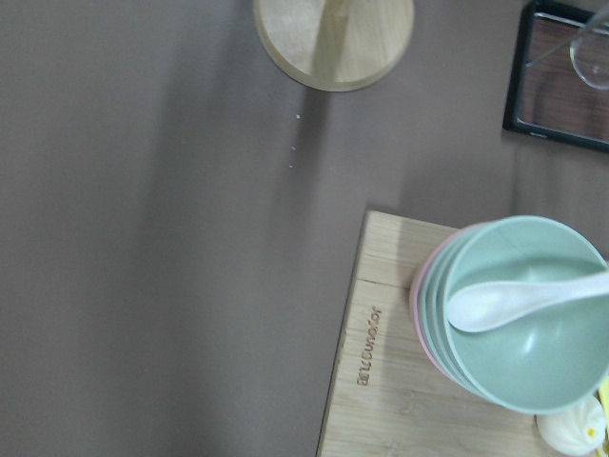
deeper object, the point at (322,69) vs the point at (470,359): the point at (322,69)
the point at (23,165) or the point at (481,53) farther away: the point at (481,53)
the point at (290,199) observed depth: 39.9 cm
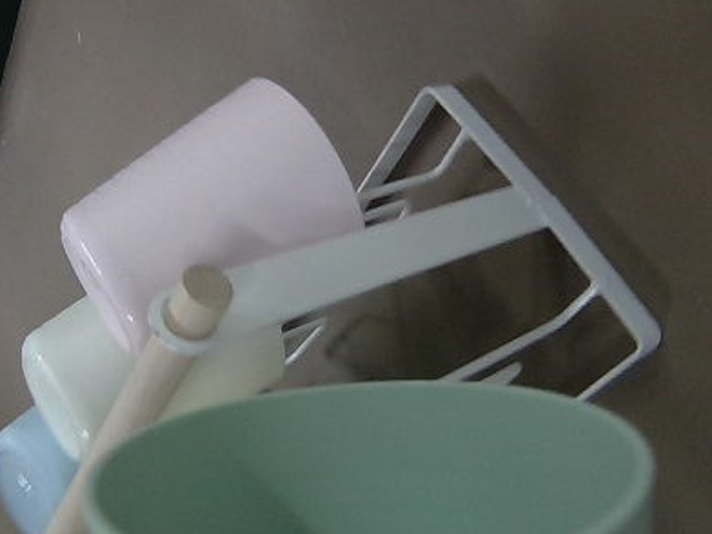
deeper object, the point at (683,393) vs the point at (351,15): the point at (351,15)
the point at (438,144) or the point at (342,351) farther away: the point at (342,351)
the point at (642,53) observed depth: 29.1 cm
